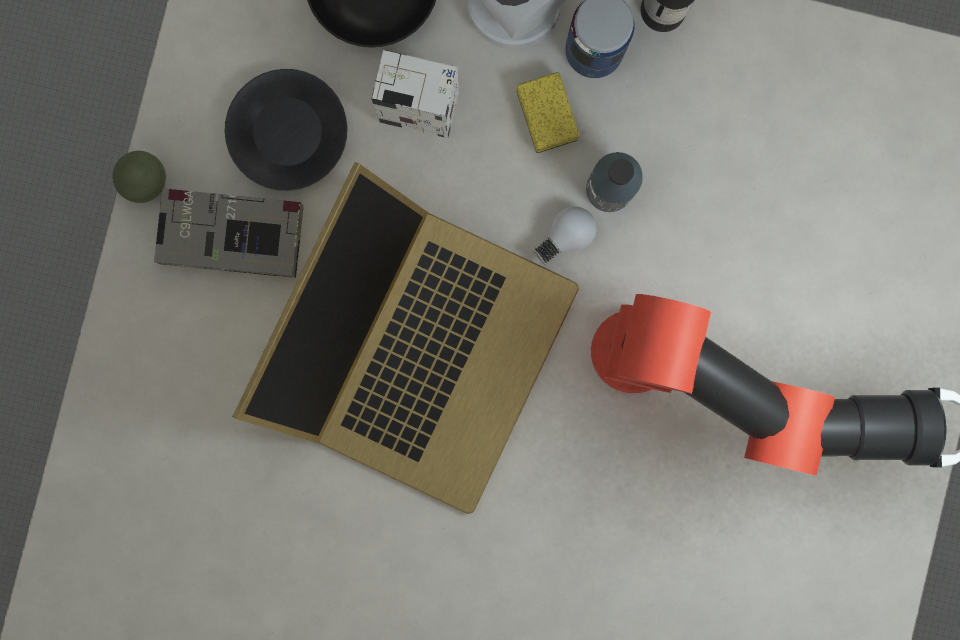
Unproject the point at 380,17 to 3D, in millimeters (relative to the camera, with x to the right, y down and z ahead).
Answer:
(-130, -395, 1884)

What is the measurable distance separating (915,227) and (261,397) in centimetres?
87.0

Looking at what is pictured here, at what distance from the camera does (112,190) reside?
8.228 feet

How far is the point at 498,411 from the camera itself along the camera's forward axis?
185.4cm

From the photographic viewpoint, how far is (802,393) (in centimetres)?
156.0

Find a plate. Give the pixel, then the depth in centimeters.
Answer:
(286, 129), 187.8 centimeters

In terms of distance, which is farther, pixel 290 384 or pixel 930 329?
pixel 930 329

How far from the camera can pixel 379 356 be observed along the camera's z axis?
185.6 centimetres

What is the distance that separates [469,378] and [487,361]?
0.032 metres

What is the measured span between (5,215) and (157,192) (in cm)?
78.6

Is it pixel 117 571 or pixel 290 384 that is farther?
pixel 117 571

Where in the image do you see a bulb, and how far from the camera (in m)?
(568, 233), 1.823 m

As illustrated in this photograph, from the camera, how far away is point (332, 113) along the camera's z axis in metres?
1.870

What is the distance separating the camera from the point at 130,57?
2518mm

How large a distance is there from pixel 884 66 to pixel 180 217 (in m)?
0.934

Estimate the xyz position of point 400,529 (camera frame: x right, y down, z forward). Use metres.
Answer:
(-0.102, 0.270, 1.859)

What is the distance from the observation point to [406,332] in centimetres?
185.8

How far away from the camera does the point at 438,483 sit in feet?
6.070
